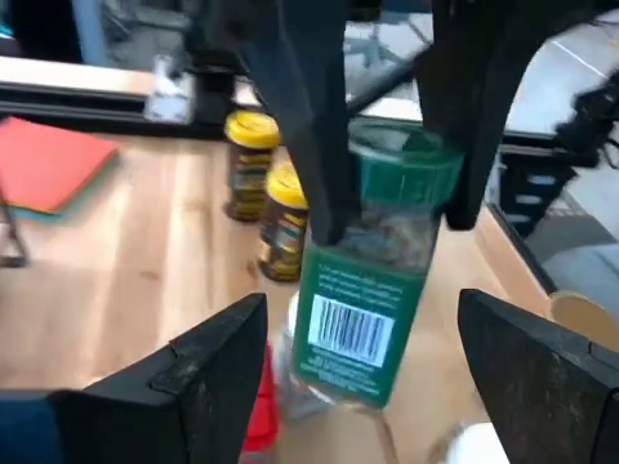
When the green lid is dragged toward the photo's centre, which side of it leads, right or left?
Left

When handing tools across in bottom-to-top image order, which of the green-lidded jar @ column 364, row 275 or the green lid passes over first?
The green-lidded jar

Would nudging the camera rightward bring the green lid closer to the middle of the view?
Yes

